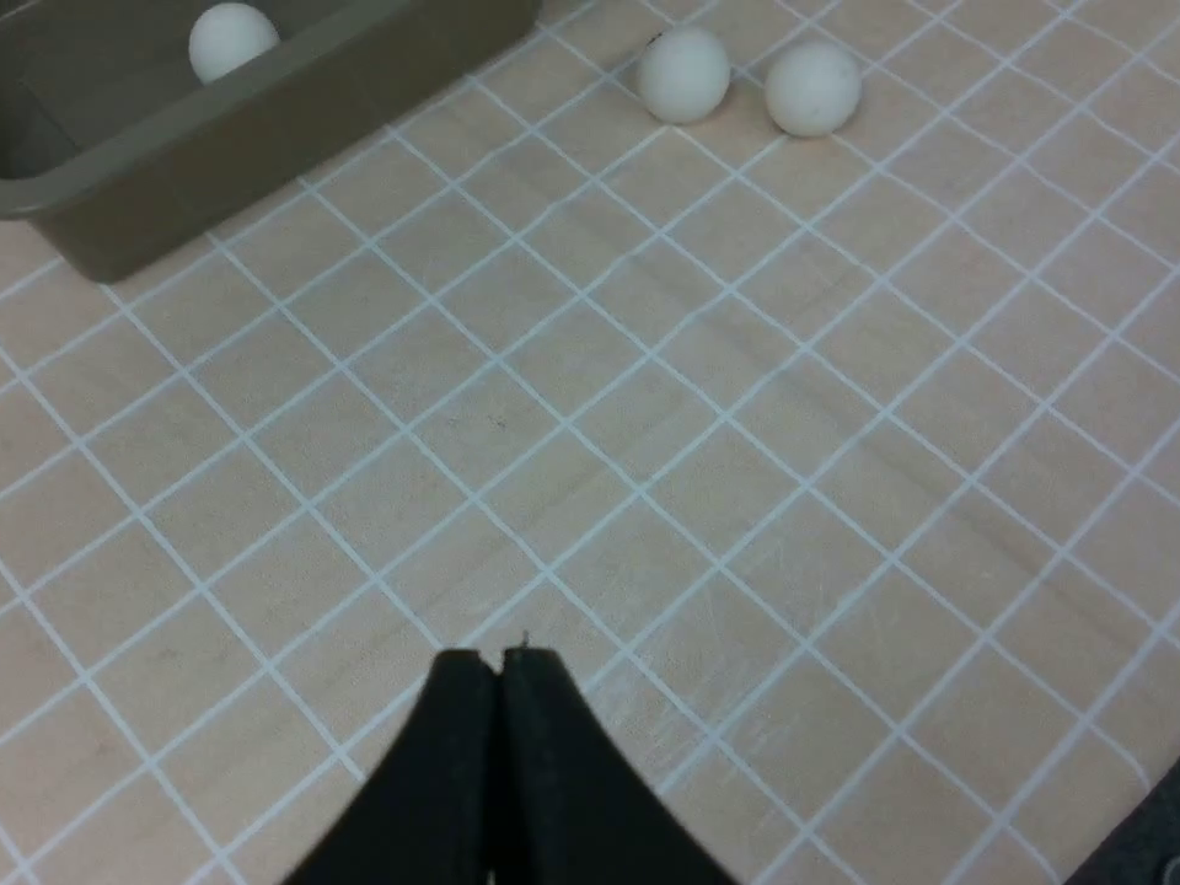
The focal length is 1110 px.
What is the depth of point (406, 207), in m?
0.476
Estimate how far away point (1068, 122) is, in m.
0.502
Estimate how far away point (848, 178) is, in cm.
48.5
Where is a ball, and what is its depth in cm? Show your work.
Position in the image: (684, 65)
Opposite edges: (640, 96), (726, 54)
Size in the image = √((726 - 640)² + (96 - 54)²) = 96 px
True size ≈ 3.9 cm
Depth = focal length × true size / size in the image = 1110 × 3.9 / 96 = 45.1 cm
